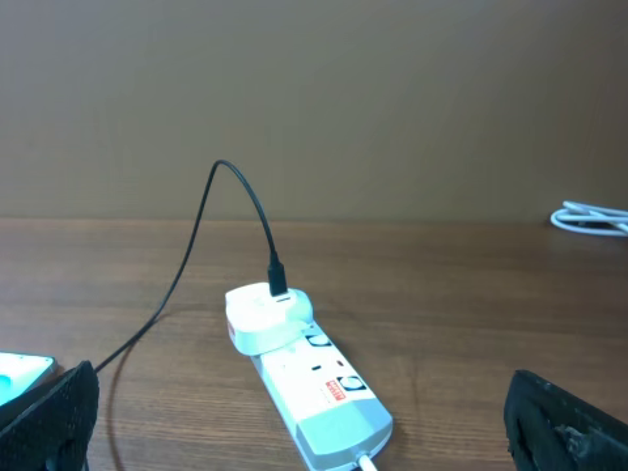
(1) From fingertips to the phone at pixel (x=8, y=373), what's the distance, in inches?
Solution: About 14.3 in
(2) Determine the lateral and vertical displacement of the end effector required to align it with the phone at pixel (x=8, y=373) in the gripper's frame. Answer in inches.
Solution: 9.7 in to the left, 7.1 in down
